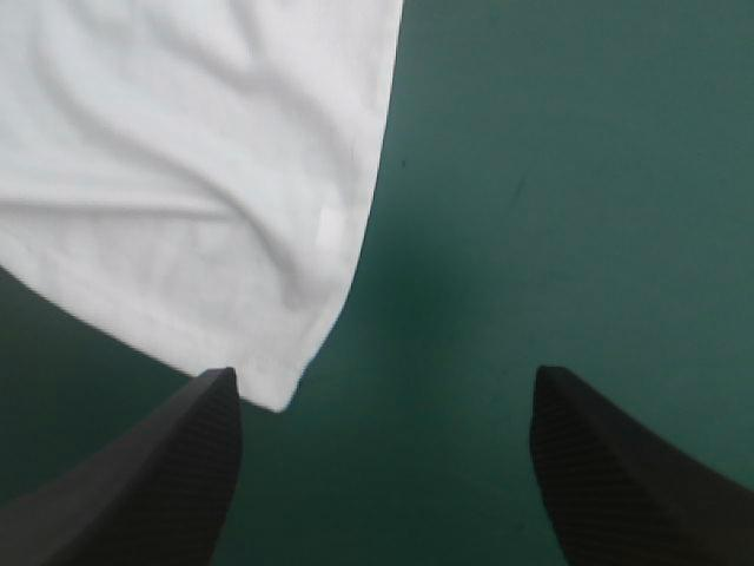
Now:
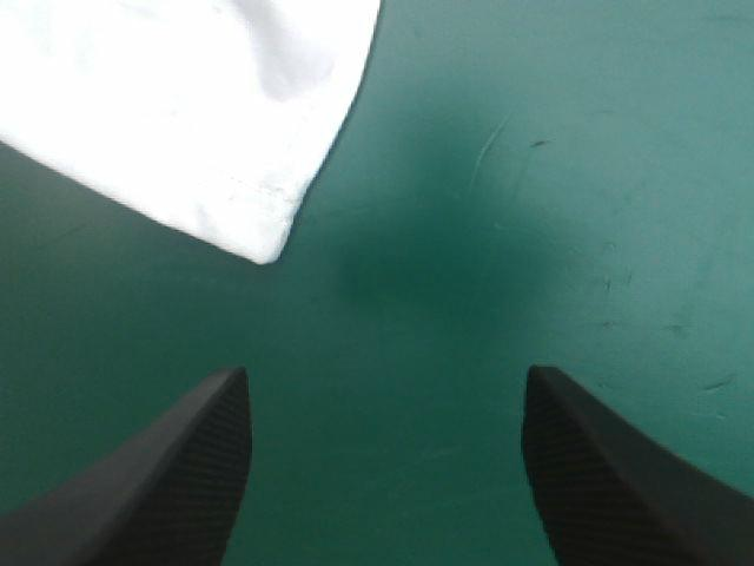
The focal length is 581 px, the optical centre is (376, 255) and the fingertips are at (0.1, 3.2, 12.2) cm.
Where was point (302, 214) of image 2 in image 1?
[304, 378]
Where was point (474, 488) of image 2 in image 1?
out of view
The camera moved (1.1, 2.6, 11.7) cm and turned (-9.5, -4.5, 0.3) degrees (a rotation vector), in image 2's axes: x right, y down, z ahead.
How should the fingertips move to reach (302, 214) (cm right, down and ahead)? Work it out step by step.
Match in image 1: (304, 378)
Lens distortion: small
Corrected for the turn = (304, 378) rotated by (9.5, 4.5, -0.3) degrees = (351, 280)
Disparity in y = 280 - 214 = 66 px
Pixels from centre = 280 - 255 = 25 px
Depth = (focal length × move down - pixels from centre × move ahead) / disparity = (581 × 2.6 - 25 × 11.7) / 66 = (1510.6 - 292.5) / 66 = 1218.1 / 66 = 18.5 cm
Right of the camera = (x - centre x) × depth / focal length = (302 - 376) × 18.5 / 581 = -2.4 cm
Down from the camera = (y - centre y) × depth / focal length = (214 - 255) × 18.5 / 581 = -1.3 cm
Offset = (right, down, depth) - fingertips = (-2.4, -1.3, 18.5) - (0.1, 3.2, 12.2) = (-2.5, -4.5, 6.3) cm
Would the fingertips close on that exact spot? no
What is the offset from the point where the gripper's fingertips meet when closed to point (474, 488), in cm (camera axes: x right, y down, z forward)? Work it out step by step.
Match in image 1: out of view, so can't triangulate
Depth ≈ 19.8 cm
Right of the camera = (x - centre x) × depth / focal length = (474 - 376) × 19.8 / 581 = 3.3 cm
Down from the camera = (y - centre y) × depth / focal length = (488 - 255) × 19.8 / 581 = 7.9 cm
Offset = (right, down, depth) - fingertips = (3.3, 7.9, 19.8) - (0.1, 3.2, 12.2) = (3.2, 4.7, 7.6) cm
Would the fingertips close on that exact spot? no
